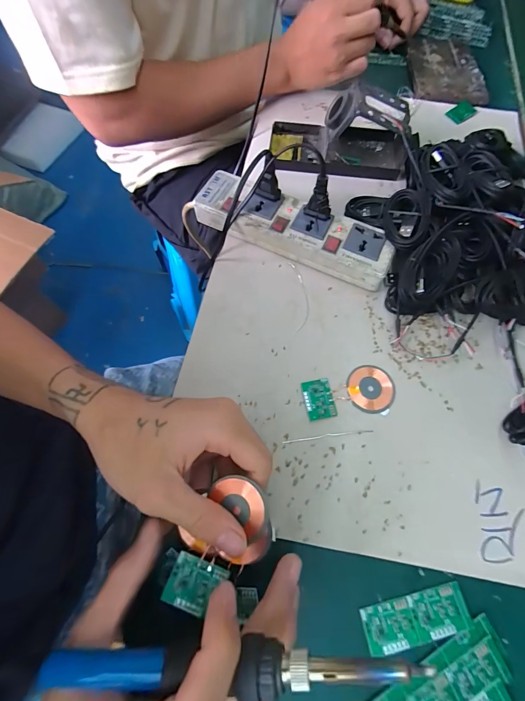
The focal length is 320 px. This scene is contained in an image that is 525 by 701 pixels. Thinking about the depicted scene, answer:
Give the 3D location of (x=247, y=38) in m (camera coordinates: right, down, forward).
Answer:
(-0.020, -0.450, 0.417)

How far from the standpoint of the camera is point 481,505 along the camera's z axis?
9.91 inches

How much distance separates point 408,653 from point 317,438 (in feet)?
0.471

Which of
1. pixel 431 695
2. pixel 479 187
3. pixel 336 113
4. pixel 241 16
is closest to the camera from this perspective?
pixel 431 695

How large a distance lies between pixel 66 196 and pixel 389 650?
1594mm

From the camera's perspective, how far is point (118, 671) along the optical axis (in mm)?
170

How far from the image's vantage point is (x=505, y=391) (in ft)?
0.902

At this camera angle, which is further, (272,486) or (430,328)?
(430,328)

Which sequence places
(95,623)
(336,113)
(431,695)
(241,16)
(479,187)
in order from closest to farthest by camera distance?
1. (95,623)
2. (431,695)
3. (479,187)
4. (336,113)
5. (241,16)

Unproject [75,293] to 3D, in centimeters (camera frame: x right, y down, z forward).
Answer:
(-67.4, -21.7, 117.9)

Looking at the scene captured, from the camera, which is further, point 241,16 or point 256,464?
point 241,16

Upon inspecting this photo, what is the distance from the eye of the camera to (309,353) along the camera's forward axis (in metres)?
0.297

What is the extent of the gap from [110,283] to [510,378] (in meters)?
1.218

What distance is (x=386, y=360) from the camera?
11.46 inches

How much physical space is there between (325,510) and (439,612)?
0.318 feet

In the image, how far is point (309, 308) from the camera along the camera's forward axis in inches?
12.32

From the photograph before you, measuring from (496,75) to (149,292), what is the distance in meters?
1.074

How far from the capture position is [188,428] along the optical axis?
0.209m

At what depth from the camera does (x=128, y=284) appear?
1171 millimetres

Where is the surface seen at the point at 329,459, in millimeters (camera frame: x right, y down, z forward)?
(56, 87, 266)

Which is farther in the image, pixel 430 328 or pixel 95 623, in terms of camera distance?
pixel 430 328

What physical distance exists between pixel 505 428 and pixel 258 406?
20.7 centimetres

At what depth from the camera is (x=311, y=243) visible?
0.301 m
